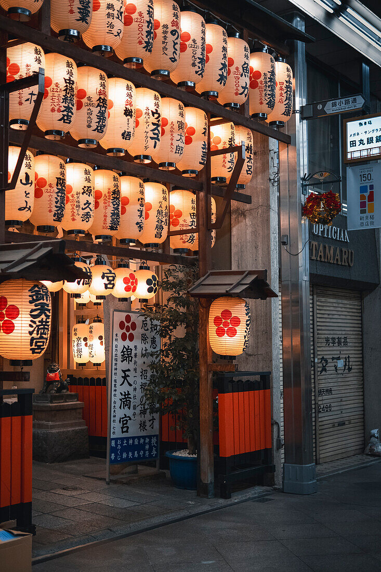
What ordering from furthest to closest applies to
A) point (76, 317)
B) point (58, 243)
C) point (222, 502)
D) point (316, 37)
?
point (76, 317)
point (316, 37)
point (222, 502)
point (58, 243)

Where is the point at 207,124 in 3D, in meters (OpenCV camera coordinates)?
(0.26, -2.50, 9.41)

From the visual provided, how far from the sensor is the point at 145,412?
1049 cm

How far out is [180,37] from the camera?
853 centimetres

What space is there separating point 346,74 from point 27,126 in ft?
31.1

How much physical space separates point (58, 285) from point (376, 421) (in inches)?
321

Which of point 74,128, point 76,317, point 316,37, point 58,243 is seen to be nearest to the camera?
point 58,243

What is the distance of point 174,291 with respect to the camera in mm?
10117

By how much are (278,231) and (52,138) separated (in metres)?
4.71

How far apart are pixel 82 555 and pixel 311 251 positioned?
7061mm

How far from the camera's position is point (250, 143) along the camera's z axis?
10266mm

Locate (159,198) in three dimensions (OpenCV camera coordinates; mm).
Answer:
(-486, -1379, 9633)

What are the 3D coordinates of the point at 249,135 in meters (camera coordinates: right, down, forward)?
(0.99, -2.53, 10.27)

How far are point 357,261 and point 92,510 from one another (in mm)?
7969

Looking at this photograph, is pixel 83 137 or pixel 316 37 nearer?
pixel 83 137

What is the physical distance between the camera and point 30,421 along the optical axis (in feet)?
21.8

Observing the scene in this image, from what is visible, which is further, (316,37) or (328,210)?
(316,37)

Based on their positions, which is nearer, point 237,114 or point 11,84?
point 11,84

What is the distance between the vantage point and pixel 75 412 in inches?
493

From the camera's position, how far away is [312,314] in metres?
12.4

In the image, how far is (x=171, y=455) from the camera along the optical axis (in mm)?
9945

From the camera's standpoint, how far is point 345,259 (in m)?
12.9

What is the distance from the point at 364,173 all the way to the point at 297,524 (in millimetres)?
6508
